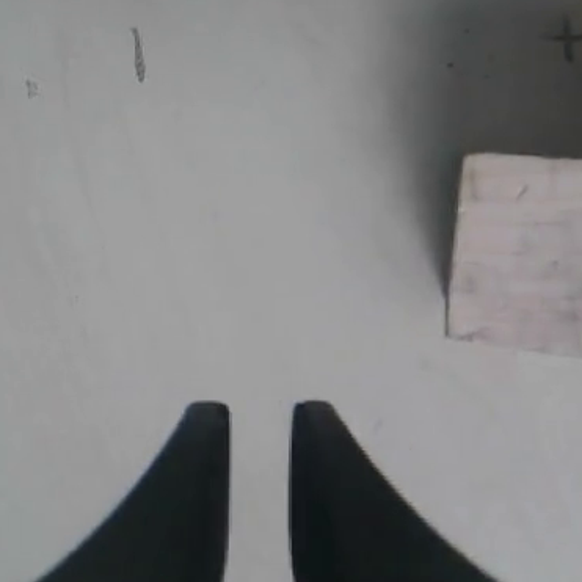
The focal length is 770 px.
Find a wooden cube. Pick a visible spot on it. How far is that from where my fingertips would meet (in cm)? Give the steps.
Where the fingertips would meet: pixel (266, 461), depth ≈ 12.0 cm
Wooden cube: pixel (563, 262), depth ≈ 15.2 cm
Forward = object depth − fingertip depth = 15.2 − 12.0 = 3.2 cm
Right of the fingertips ≈ 5.9 cm
Down from the fingertips ≈ -3.0 cm
Total distance = √(forward² + right² + down²) = √(3.2² + 5.9² + (-3.0)²) = 7.4 cm
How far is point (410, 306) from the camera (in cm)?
20.0
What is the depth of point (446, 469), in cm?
20.3
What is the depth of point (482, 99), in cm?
18.9
